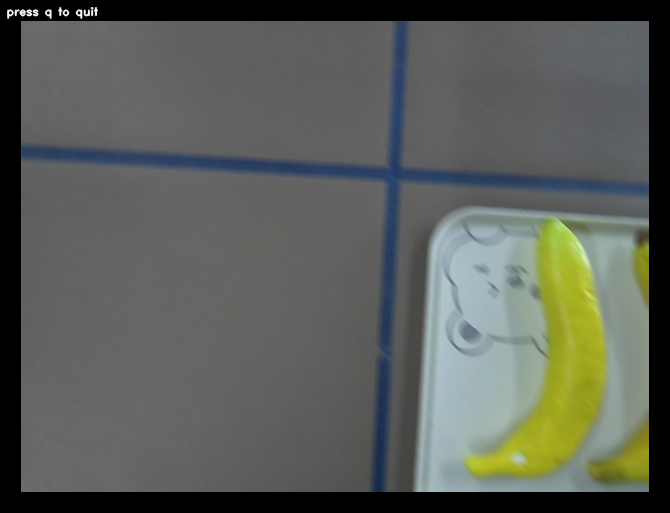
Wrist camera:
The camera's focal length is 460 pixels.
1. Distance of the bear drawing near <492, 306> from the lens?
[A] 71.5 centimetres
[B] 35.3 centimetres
B
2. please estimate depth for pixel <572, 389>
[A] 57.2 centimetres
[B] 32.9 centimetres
B
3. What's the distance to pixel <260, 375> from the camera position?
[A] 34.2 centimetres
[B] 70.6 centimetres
A
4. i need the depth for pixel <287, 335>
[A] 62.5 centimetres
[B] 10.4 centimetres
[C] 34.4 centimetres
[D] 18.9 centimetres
C
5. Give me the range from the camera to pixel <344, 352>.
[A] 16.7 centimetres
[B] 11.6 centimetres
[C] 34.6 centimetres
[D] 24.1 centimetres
C
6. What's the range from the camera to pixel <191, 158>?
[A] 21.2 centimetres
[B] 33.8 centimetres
B
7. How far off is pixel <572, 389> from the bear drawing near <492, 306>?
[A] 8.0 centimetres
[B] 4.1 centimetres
A
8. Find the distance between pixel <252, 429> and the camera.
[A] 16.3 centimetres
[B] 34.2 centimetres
B
